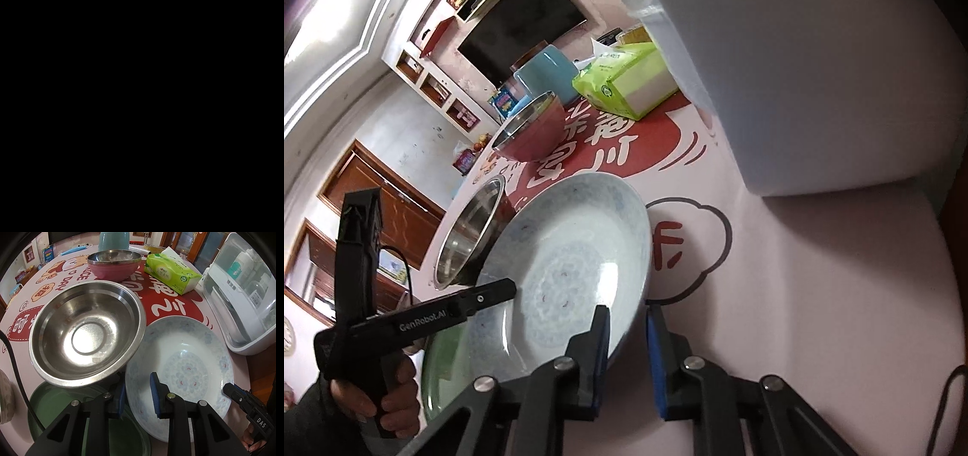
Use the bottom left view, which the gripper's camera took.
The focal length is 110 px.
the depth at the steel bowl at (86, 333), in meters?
approx. 0.146 meters
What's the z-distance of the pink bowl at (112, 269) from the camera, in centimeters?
approx. 15.3 centimeters
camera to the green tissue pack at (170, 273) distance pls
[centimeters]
approx. 18.7 centimeters
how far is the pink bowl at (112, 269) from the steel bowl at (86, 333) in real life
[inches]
approx. 5.0 inches
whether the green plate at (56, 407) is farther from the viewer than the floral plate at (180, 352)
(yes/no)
no
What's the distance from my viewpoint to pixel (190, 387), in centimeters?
approx. 13.1 centimeters
